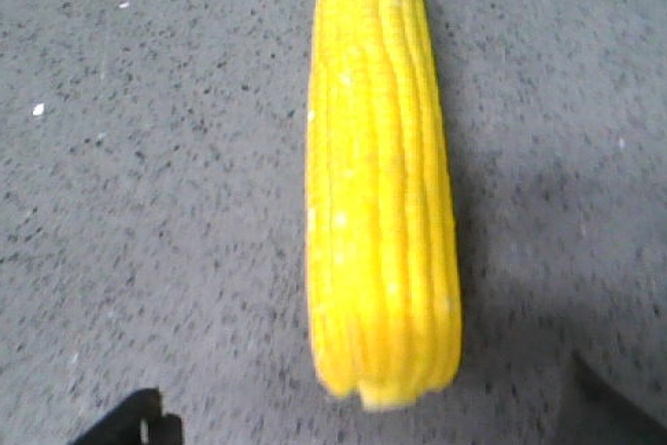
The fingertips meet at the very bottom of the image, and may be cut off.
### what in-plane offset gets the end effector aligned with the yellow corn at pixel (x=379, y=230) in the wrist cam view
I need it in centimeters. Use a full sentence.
To point right at the yellow corn at pixel (x=379, y=230), I need to shift 0.5 centimetres to the right and 0.0 centimetres up.

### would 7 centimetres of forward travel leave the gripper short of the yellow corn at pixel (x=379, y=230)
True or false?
true

